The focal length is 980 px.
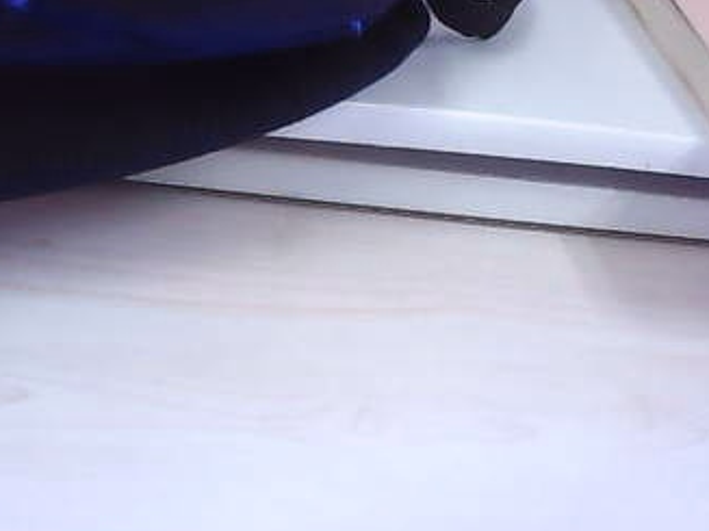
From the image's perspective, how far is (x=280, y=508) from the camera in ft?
0.914

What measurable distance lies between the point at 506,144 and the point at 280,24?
120 millimetres

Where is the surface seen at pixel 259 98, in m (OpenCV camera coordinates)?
(-0.029, -0.051, 0.306)

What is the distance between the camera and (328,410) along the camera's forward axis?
31.2 centimetres

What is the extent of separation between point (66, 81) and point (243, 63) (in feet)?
0.173

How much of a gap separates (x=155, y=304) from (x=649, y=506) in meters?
0.175

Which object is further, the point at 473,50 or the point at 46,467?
the point at 473,50

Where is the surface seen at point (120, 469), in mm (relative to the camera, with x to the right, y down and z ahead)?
(-67, 58, 275)

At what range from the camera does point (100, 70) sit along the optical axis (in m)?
0.285

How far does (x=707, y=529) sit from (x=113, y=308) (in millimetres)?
205

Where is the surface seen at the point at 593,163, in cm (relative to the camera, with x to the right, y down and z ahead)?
(9.3, -3.9, 39.1)

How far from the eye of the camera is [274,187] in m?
0.382

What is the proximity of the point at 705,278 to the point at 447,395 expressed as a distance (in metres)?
0.155

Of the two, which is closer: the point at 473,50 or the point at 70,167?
the point at 70,167

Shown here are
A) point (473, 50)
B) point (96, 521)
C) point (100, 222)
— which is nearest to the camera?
point (96, 521)

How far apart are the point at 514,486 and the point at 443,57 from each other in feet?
0.580

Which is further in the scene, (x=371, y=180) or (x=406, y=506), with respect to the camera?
(x=371, y=180)

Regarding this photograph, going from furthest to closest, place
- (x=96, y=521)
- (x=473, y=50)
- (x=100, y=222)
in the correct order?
(x=473, y=50)
(x=100, y=222)
(x=96, y=521)

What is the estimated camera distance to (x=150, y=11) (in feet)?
0.871

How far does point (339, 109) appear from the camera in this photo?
0.351m

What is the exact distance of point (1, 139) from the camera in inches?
10.95

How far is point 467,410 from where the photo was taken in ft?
1.073

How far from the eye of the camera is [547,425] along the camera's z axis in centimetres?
33.1
